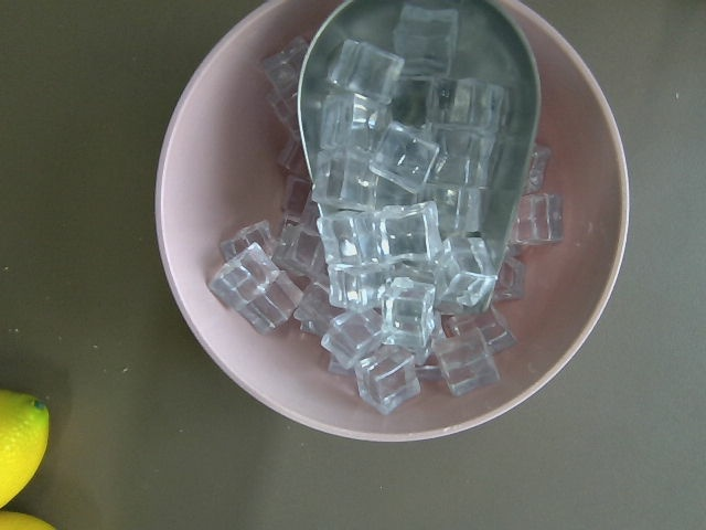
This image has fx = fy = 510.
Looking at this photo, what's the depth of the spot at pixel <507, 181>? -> 21.8 cm
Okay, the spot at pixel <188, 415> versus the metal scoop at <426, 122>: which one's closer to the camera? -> the metal scoop at <426, 122>
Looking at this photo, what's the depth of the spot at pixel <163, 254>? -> 21.8 cm
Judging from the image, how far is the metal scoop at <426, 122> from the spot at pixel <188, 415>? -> 23.3 cm
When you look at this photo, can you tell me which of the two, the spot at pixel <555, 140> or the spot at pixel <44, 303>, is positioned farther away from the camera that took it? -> the spot at pixel <44, 303>
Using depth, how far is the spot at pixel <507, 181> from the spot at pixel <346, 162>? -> 7.0 cm
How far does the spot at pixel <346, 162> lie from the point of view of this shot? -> 22.6 cm
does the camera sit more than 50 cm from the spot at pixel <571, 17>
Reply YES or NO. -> NO
